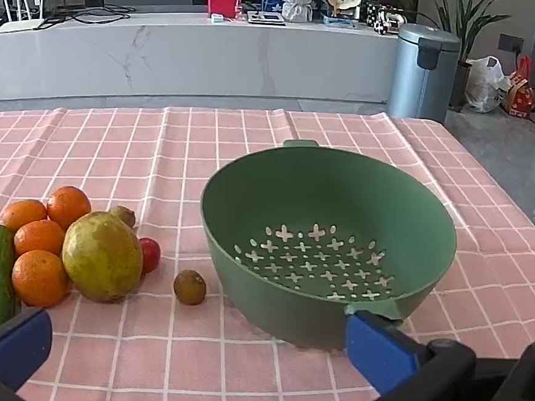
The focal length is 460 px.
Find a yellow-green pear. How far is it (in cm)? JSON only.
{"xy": [102, 257], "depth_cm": 32.1}
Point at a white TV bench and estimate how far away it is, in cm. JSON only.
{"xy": [116, 55], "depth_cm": 172.0}
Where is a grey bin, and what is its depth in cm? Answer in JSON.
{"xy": [422, 70], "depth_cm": 140.2}
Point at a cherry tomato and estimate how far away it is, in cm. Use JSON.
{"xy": [150, 253], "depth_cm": 37.2}
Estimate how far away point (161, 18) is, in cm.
176.5
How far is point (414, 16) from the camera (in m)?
1.815
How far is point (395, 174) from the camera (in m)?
0.366
